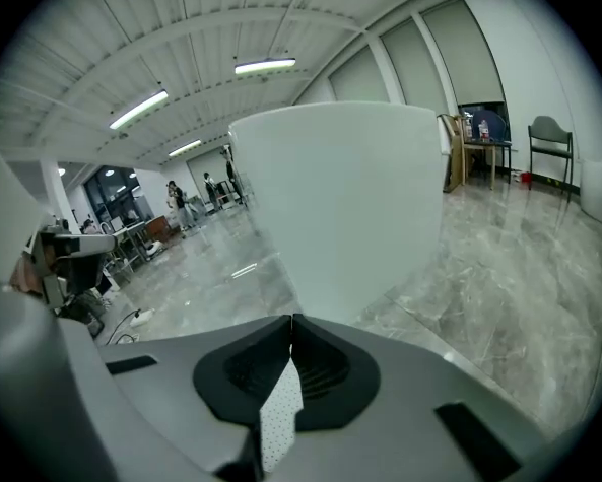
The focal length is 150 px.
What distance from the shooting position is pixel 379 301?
0.493 meters

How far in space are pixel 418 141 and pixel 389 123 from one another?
0.151 meters

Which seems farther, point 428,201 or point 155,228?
point 155,228

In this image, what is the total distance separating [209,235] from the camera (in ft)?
7.341

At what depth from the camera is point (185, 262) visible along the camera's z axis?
59.97 inches

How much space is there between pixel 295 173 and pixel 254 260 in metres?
0.894

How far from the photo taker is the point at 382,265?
446 millimetres

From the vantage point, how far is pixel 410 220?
0.438 meters

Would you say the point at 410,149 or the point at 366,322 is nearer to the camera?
the point at 410,149

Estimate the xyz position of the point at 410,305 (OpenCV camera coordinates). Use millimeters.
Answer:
(371, 218, 434)

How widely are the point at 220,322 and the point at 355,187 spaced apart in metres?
0.759

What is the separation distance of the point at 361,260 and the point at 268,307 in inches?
17.77

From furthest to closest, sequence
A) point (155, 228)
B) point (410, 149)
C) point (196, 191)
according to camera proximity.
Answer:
point (196, 191) → point (155, 228) → point (410, 149)

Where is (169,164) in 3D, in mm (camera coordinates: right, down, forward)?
(-4868, -2852, 4225)

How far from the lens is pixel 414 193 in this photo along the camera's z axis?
40.7 centimetres

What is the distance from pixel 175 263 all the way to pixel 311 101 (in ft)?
17.399

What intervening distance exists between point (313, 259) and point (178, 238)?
4228 millimetres

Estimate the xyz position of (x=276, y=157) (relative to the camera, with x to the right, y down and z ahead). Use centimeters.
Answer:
(-4.0, -13.9, 23.5)

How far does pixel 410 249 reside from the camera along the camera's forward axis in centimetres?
49.1

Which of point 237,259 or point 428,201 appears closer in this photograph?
point 428,201

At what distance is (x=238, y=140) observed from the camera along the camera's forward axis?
0.204 meters

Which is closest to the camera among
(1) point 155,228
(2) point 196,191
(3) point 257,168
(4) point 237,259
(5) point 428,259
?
(3) point 257,168

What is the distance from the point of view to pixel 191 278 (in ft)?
3.593
